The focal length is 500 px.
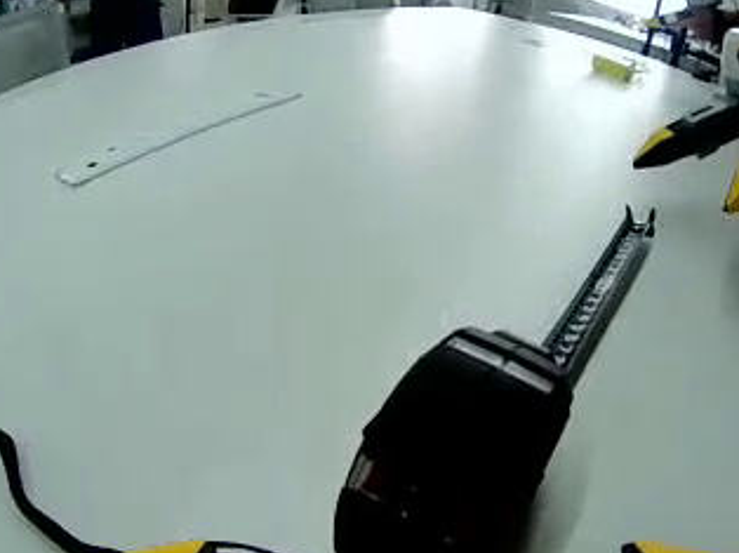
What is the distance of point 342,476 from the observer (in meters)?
0.182

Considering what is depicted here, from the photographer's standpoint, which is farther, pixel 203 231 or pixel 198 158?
pixel 198 158

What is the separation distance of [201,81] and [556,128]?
47.6 cm

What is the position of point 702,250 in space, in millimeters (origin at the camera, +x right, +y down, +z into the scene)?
(276, -28, 348)

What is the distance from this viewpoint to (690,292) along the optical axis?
0.969 ft

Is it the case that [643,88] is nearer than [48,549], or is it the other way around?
[48,549]

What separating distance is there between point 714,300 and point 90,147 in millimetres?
577

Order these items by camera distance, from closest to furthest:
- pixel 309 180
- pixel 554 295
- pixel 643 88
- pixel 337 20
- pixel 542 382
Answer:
1. pixel 542 382
2. pixel 554 295
3. pixel 309 180
4. pixel 643 88
5. pixel 337 20

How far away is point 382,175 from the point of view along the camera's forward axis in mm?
398

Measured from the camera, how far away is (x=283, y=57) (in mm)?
755

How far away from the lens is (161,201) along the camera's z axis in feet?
1.152

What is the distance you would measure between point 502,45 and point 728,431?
1.079m

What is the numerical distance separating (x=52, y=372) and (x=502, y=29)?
1501mm

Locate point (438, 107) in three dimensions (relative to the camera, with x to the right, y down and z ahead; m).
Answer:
(0.078, -0.205, 0.570)

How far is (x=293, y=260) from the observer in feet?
0.968

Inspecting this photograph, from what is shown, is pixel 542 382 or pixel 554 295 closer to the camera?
pixel 542 382

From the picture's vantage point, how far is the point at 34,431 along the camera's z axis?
18.4cm

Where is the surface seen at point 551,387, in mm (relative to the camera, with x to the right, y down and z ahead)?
(47, 28, 119)

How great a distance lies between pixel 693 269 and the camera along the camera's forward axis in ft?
1.058

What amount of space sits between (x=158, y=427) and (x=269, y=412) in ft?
0.165

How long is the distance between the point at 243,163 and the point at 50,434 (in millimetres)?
279

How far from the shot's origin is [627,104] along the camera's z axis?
752 millimetres

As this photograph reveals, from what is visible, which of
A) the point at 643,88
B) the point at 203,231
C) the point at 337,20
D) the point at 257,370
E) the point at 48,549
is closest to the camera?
the point at 48,549
